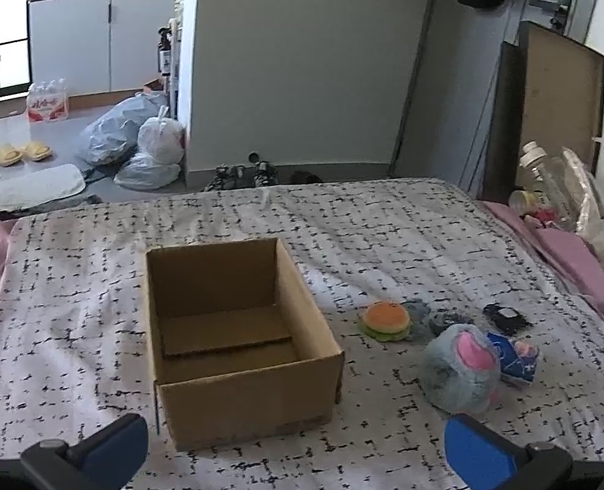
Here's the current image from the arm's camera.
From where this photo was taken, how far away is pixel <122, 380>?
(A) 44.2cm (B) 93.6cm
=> (A)
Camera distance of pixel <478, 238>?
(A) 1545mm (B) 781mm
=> (B)
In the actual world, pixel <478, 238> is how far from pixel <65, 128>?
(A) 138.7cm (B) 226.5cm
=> (B)
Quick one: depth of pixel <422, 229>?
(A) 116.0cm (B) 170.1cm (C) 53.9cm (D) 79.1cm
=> (D)
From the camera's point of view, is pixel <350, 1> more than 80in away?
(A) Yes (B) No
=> (B)
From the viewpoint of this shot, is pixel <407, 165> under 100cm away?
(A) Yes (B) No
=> (B)
